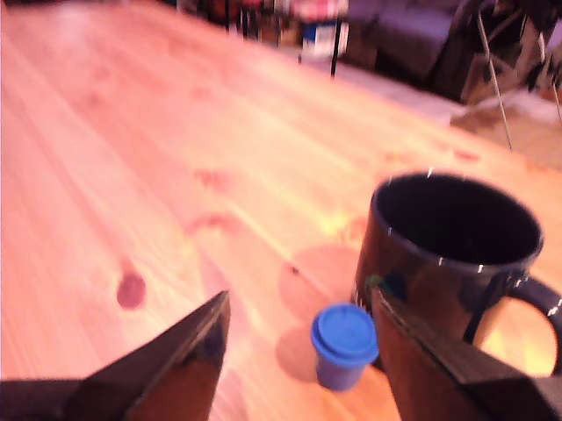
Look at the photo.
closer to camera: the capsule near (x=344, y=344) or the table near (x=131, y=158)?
the capsule

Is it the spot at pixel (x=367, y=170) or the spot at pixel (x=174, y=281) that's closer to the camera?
the spot at pixel (x=174, y=281)

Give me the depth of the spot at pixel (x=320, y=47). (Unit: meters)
2.533 meters

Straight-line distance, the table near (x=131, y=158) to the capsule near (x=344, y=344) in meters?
0.312 meters

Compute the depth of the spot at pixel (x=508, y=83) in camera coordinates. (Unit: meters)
2.298 meters

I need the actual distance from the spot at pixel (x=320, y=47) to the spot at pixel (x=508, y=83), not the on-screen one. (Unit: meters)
1.135 meters

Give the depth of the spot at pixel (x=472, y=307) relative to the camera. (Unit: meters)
0.196 meters

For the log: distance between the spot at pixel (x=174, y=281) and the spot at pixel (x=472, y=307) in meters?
0.192 meters

